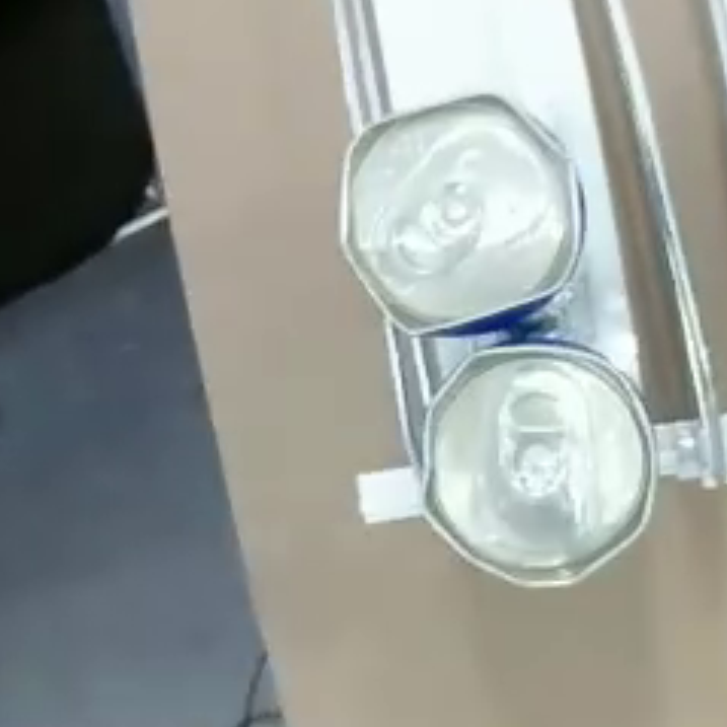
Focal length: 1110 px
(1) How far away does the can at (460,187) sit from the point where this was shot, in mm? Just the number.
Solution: 226
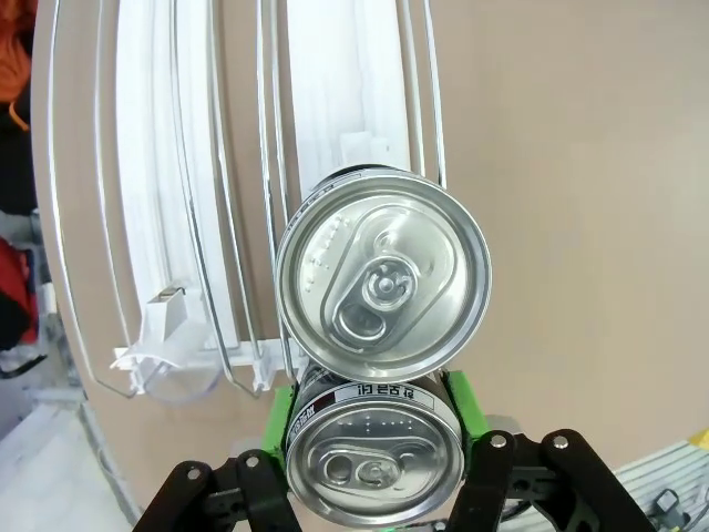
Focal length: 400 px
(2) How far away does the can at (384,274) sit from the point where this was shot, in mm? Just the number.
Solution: 99
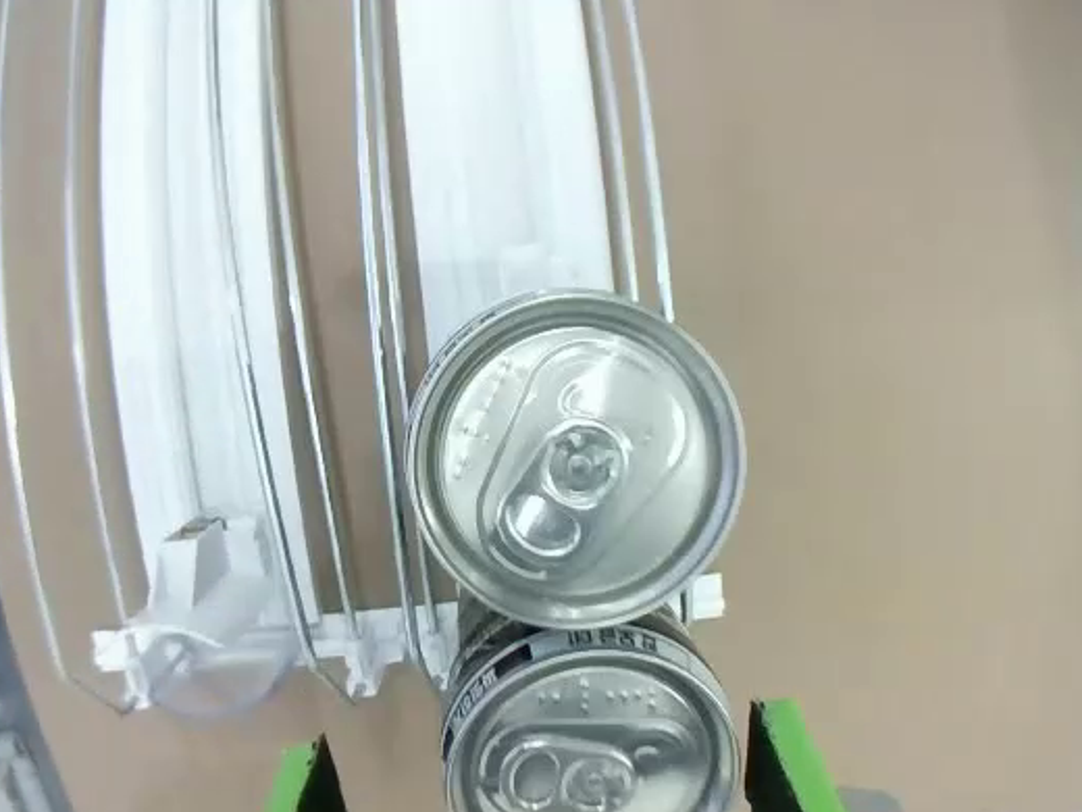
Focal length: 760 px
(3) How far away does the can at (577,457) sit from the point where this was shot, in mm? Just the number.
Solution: 119
